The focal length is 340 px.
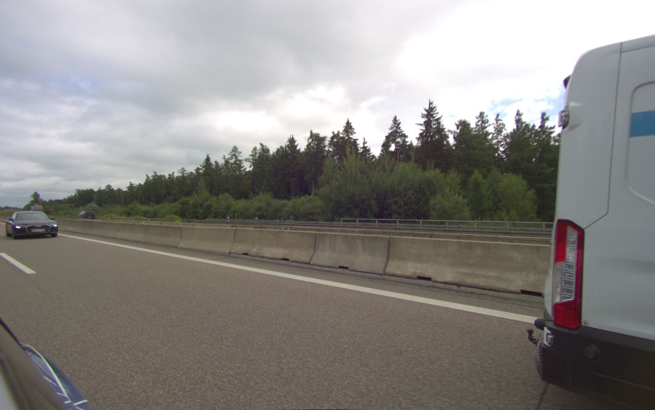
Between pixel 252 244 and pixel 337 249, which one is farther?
pixel 252 244

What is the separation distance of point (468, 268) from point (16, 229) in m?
26.8

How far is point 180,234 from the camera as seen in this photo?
13141mm

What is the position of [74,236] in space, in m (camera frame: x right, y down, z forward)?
(-15.07, 1.95, 20.67)

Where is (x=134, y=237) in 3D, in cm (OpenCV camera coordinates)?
(-881, 156, 1600)

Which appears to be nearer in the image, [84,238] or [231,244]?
[231,244]

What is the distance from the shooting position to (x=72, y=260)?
1060 centimetres

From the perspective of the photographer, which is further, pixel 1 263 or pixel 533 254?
pixel 1 263

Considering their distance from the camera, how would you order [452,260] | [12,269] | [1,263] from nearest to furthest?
[452,260], [12,269], [1,263]

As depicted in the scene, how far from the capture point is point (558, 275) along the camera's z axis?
2.03 m

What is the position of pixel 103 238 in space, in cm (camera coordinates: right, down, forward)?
(-1204, 185, 1872)

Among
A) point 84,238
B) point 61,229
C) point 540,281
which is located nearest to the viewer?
point 540,281

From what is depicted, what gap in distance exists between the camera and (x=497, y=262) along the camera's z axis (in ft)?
7.31

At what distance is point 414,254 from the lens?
103 inches

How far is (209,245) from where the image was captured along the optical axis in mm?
11638

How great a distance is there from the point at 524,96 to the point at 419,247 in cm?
120

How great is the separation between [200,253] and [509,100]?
11.2 m

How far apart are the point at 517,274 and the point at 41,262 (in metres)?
12.8

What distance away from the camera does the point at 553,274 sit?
206 centimetres

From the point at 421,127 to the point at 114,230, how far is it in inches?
775

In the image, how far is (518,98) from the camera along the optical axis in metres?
2.20

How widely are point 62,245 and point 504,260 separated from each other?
1840 cm

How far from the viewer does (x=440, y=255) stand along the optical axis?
8.20 feet
